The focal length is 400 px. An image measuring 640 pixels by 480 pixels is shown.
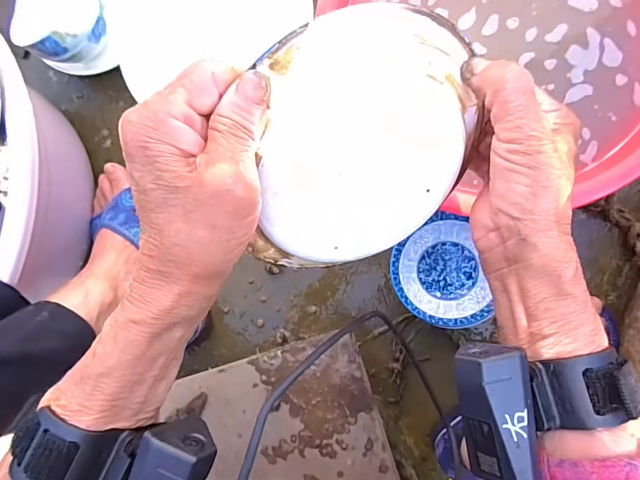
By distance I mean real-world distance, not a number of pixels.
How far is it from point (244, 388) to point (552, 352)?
0.973 ft

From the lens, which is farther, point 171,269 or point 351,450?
point 351,450

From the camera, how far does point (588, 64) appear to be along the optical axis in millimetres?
375

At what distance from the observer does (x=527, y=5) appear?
15.16 inches

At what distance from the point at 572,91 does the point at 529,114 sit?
23.3 cm

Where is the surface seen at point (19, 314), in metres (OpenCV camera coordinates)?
(-0.267, 0.068, 0.360)

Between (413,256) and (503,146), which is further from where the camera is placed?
(413,256)

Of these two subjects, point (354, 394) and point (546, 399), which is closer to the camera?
point (546, 399)

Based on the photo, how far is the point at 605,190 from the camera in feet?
1.119

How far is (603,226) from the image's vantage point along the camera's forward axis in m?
0.428

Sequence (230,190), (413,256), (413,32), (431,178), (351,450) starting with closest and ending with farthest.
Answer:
(230,190) < (413,32) < (431,178) < (351,450) < (413,256)

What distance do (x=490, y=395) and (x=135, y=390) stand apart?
0.176 metres

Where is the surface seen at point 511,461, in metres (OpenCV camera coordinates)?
(0.094, 0.109, 0.188)

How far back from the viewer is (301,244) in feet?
0.796

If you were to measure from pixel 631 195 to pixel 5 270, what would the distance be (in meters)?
0.624

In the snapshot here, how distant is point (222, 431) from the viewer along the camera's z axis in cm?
39.6

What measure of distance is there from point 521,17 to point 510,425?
37.3 centimetres

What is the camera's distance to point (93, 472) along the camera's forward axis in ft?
0.645

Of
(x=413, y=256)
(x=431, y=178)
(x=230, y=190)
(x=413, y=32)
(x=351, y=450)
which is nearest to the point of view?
(x=230, y=190)

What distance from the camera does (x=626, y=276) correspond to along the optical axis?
1.381 ft

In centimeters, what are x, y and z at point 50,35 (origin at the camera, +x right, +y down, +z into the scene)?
(-29.2, -22.1, 45.4)

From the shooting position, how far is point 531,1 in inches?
15.16

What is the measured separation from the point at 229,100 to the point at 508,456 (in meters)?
0.213
